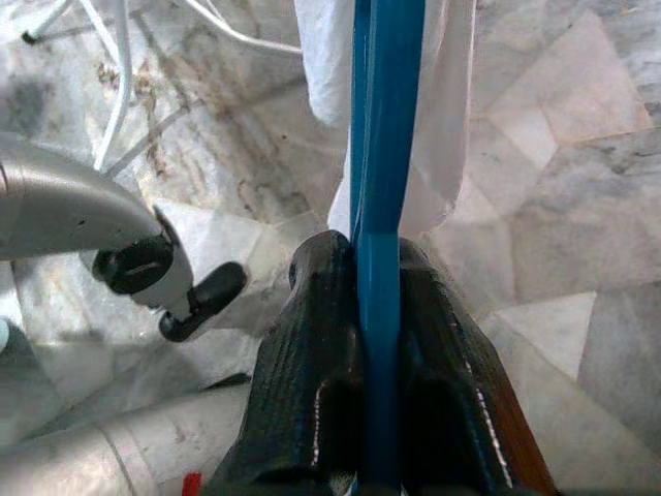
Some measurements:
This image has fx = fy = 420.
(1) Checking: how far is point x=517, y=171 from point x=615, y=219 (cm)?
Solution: 19.8 cm
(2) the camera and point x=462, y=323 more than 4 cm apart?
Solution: yep
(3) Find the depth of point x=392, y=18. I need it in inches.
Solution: 2.4 in
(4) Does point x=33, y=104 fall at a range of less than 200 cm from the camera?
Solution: yep
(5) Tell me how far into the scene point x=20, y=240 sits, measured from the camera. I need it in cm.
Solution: 30.1 cm
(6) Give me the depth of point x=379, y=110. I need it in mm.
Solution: 64 mm
